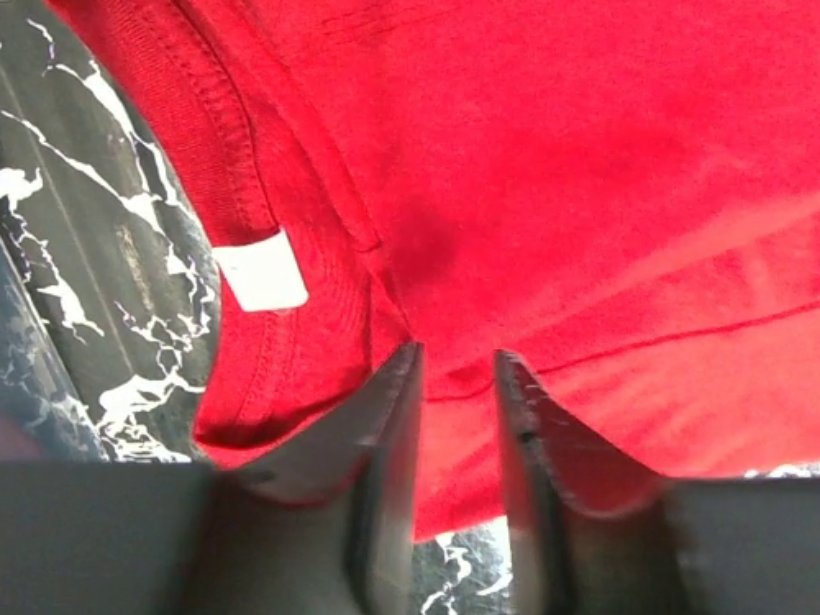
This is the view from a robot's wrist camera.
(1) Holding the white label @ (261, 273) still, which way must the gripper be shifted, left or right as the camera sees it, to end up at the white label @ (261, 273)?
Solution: left
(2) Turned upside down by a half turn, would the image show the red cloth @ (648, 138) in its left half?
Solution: yes
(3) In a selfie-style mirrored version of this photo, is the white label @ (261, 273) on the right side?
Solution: yes
